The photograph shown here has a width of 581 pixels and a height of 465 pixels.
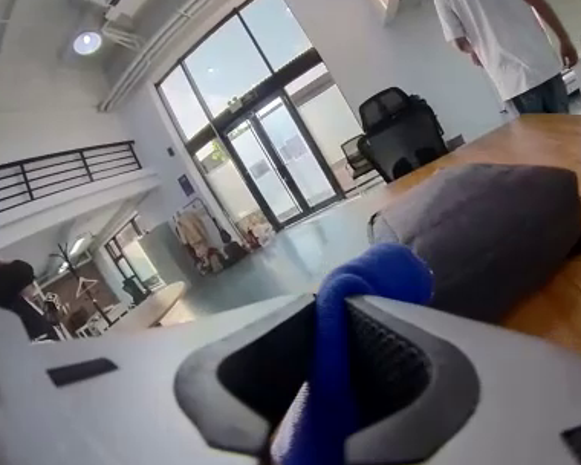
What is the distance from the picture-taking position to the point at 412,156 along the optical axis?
121.4 cm

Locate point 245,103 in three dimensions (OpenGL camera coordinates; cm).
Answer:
(-96.3, 249.6, -411.5)

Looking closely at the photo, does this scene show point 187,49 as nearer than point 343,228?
No

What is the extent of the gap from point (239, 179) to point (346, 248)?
4.52 metres

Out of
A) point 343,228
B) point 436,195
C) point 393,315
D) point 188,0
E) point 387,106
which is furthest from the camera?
point 188,0

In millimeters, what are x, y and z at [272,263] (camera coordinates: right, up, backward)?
(-274, -487, -3674)

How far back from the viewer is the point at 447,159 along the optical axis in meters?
0.81

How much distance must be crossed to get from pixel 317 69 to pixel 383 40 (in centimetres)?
128.1

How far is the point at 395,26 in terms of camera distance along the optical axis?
2461 mm

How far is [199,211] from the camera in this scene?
507.5 centimetres

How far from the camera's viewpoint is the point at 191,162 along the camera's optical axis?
4.97 m

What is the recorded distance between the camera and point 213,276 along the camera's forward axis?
4.97m

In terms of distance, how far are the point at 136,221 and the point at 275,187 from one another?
4.34 metres

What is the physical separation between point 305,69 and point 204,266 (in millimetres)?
4690

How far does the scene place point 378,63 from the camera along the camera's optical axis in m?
2.84

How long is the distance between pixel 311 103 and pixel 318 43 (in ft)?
3.54

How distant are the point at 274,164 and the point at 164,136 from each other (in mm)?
2696

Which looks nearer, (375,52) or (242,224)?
(375,52)

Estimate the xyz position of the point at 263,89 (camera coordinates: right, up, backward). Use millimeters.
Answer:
(-589, 2686, -3897)

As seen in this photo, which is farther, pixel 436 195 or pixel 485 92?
pixel 485 92

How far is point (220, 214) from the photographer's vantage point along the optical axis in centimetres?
516.5

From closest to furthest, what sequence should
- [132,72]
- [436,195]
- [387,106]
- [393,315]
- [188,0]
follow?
[393,315] < [436,195] < [387,106] < [188,0] < [132,72]

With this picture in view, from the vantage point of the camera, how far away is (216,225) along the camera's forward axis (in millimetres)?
5063
